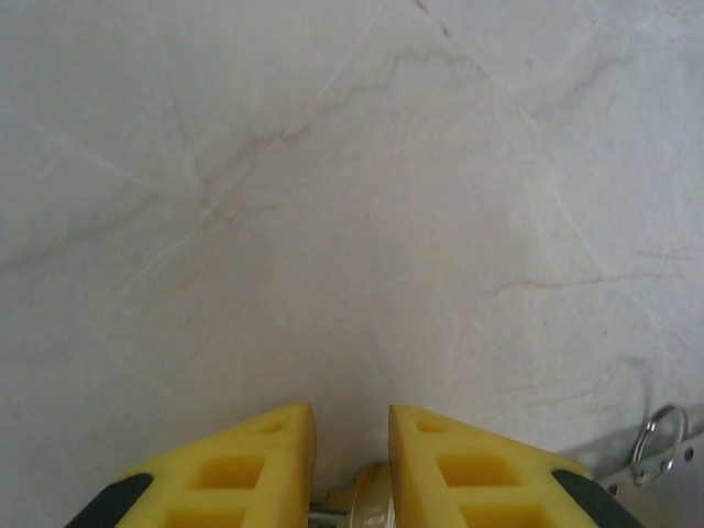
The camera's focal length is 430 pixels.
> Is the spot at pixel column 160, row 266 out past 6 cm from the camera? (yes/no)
Yes.
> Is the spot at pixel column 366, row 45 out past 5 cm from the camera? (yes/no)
Yes.
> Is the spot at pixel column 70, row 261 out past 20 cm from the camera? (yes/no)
No.
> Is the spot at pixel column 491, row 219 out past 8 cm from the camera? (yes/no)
Yes.
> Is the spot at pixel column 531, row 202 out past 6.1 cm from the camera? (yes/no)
Yes.
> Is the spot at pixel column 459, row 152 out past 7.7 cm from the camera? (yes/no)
Yes.
